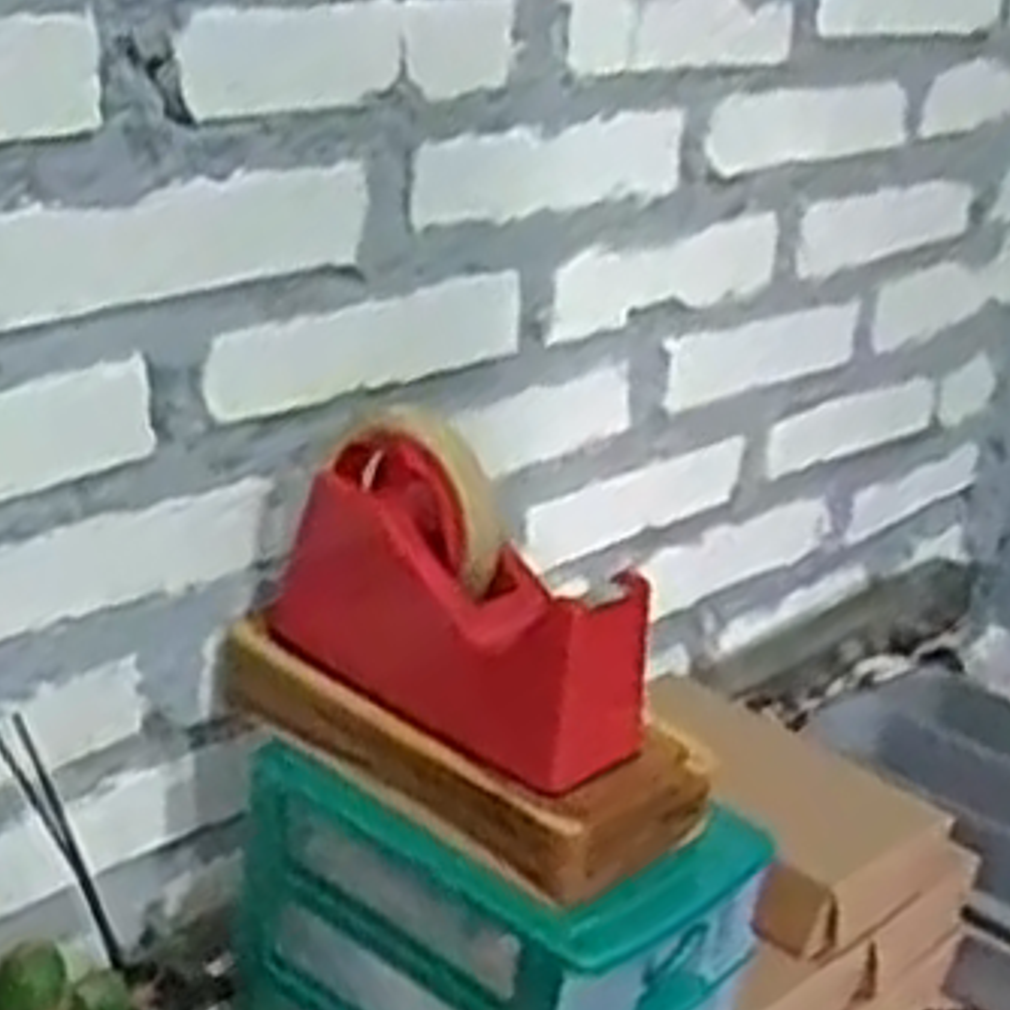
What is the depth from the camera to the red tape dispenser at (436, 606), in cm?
77.7
